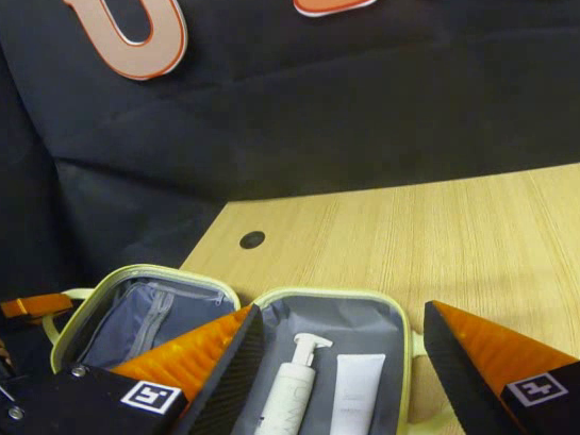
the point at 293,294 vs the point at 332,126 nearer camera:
The point at 293,294.
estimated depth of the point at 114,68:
21 inches.
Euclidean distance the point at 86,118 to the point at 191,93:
11 inches.
